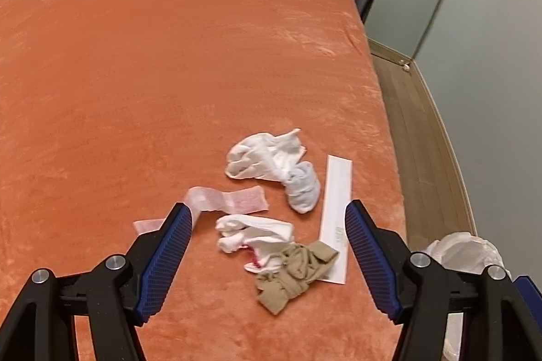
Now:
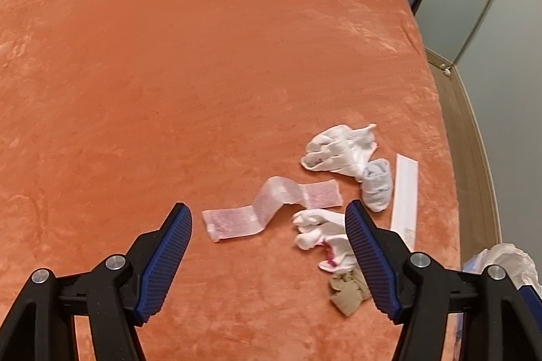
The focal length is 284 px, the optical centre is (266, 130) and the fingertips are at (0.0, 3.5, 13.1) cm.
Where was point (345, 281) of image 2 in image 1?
[269, 281]
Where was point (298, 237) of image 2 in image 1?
[220, 242]
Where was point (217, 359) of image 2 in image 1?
[154, 355]
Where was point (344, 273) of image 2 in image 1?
[267, 273]
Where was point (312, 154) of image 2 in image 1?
[233, 163]
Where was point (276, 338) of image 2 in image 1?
[207, 336]
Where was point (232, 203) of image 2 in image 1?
[161, 213]
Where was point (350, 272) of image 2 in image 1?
[275, 273]
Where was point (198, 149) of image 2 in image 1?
[131, 167]
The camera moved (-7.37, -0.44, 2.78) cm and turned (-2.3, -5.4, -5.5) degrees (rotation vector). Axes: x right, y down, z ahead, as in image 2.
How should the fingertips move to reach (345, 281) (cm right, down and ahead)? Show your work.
In image 1: (269, 281)
Lens distortion: too large to triangulate
Depth by eye ≈ 28.0 cm
Right of the camera ≈ 8.9 cm
Down from the camera ≈ 17.1 cm
From the fingertips = (right, down, depth) − fingertips = (8.9, 17.1, 28.0) − (0.0, 3.5, 13.1) = (8.9, 13.6, 14.9) cm
Between the fingers? no
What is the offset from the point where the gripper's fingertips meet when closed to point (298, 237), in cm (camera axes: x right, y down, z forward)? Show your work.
In image 1: (220, 242)
Lens distortion: too large to triangulate
Depth by eye ≈ 30.1 cm
Right of the camera ≈ 3.5 cm
Down from the camera ≈ 12.1 cm
From the fingertips = (right, down, depth) − fingertips = (3.5, 12.1, 30.1) − (0.0, 3.5, 13.1) = (3.5, 8.6, 17.0) cm
Between the fingers? no
